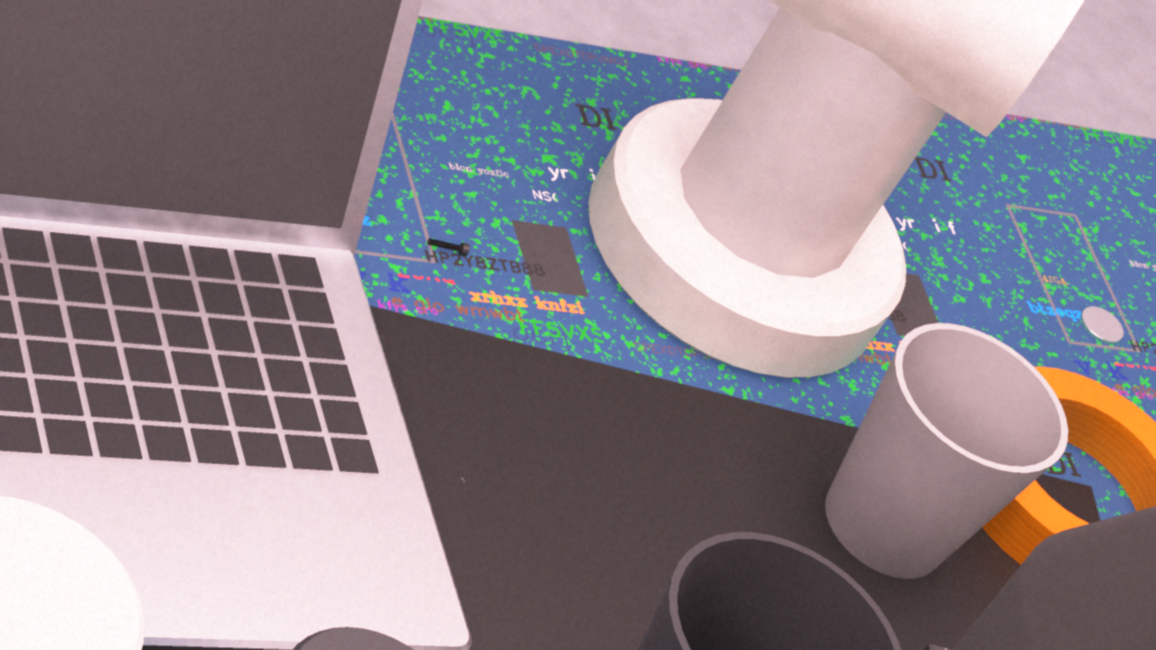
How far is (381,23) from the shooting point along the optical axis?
47.47 inches

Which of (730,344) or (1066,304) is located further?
(1066,304)

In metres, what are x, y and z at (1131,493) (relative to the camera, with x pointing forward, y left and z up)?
(1.369, -0.246, -0.075)

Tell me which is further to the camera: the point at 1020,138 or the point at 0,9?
the point at 1020,138

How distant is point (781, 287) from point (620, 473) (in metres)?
0.12

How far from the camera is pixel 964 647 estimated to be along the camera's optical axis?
3.125 feet

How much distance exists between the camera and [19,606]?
2.870 ft

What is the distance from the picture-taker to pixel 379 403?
1192mm

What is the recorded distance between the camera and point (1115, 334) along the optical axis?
1450mm

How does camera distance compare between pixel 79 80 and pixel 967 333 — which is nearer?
pixel 79 80

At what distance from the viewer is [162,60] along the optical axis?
3.851 feet

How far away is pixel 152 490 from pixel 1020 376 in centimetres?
37.0

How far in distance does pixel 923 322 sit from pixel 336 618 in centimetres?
39.3

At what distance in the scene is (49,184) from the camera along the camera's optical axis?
117.7 centimetres

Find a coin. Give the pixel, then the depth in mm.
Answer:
(1102, 325), 1450 mm

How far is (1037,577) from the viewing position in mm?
925

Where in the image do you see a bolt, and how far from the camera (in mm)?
(460, 248), 1290 mm

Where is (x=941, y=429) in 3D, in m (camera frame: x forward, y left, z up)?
(1.286, -0.152, -0.044)

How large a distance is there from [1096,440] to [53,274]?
483 millimetres
